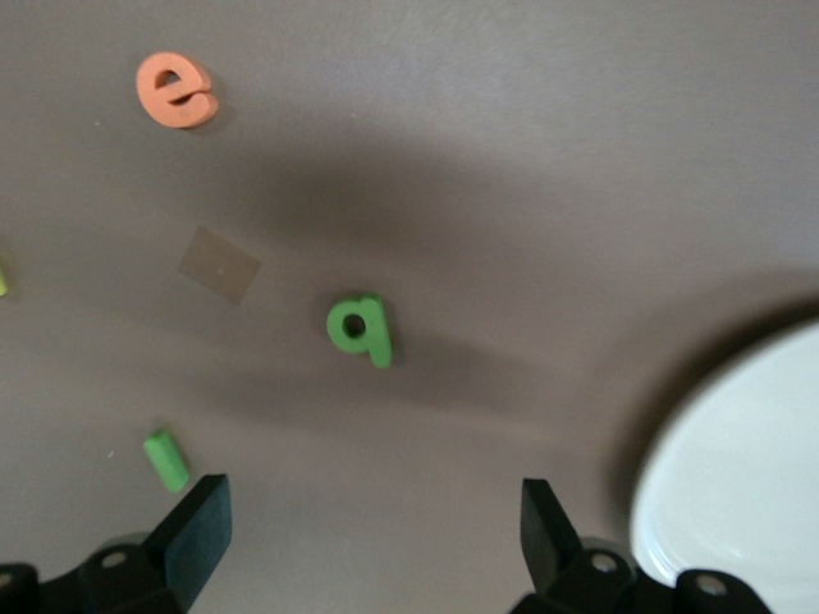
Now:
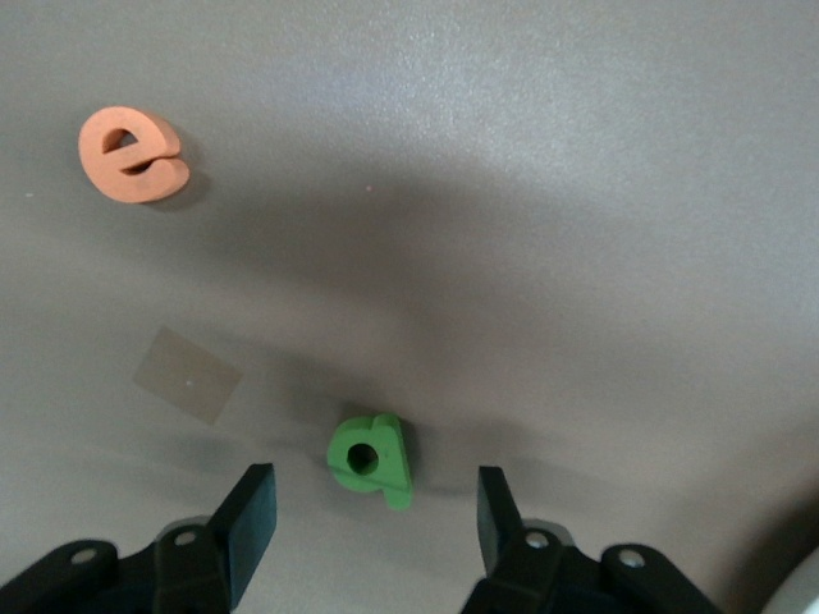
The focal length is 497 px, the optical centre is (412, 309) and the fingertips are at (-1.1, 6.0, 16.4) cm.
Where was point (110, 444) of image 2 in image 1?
[161, 322]
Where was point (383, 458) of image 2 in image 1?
[369, 325]
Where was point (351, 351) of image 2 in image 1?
[344, 243]
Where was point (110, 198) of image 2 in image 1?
[159, 124]
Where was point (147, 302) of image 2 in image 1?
[188, 207]
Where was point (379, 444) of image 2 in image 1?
[366, 314]
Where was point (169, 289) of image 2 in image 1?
[204, 197]
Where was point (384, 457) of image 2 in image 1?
[370, 324]
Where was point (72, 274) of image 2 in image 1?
[130, 186]
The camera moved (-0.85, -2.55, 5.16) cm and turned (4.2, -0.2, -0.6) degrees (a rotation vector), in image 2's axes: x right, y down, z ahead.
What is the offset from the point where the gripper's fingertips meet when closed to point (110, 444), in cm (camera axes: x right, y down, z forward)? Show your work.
In image 1: (161, 322)
Lens distortion: small
With the camera's turn undone = (161, 322) rotated by (-4.2, 0.2, 0.6) degrees = (162, 356)
Parallax in y = 356 - 444 = -88 px
Pixels from centre = 356 - 309 = 47 px
Depth = (focal length × move down - pixels from centre × move ahead) / parallax = (497 × (-2.55) - 47 × 5.16) / (-88) = (-1267.35 - 242.52) / (-88) = -1509.87 / (-88) = 17.2 cm
Right of the camera ≈ -10.6 cm
Down from the camera ≈ 4.8 cm
Offset = (right, down, depth) - fingertips = (-10.6, 4.8, 17.2) - (-1.1, 6.0, 16.4) = (-9.5, -1.2, 0.8) cm
Would closing now pinch that exact spot? no
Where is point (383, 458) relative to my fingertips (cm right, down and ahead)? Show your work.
In image 1: (369, 325)
Lens distortion: small
With the camera's turn undone = (369, 325) rotated by (-4.2, 0.2, 0.6) degrees = (370, 361)
Parallax in y = 361 - 458 = -97 px
Pixels from centre = 361 - 309 = 52 px
Depth = (focal length × move down - pixels from centre × move ahead) / parallax = (497 × (-2.55) - 52 × 5.16) / (-97) = (-1267.35 - 268.32) / (-97) = -1535.67 / (-97) = 15.8 cm
Right of the camera = (x - centre x) × depth / focal length = (383 - 412) × 15.8 / 497 = -0.9 cm
Down from the camera = (y - centre y) × depth / focal length = (458 - 309) × 15.8 / 497 = 4.7 cm
Offset = (right, down, depth) - fingertips = (-0.9, 4.7, 15.8) - (-1.1, 6.0, 16.4) = (0.2, -1.3, -0.6) cm
Would closing now pinch that exact spot? maybe
